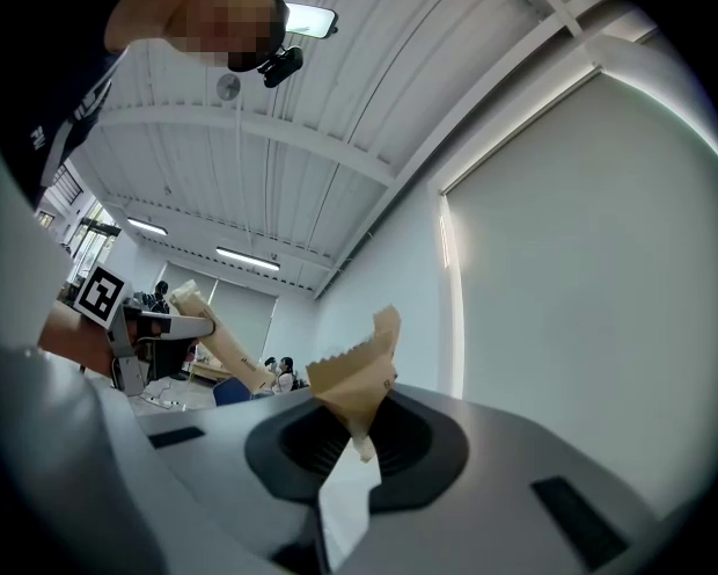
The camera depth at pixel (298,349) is 4.35 meters.
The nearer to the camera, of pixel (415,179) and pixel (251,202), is pixel (415,179).
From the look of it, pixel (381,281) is 1.68 meters from the camera.
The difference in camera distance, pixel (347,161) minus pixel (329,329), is -1.59 meters.
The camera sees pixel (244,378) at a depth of 0.23 meters.
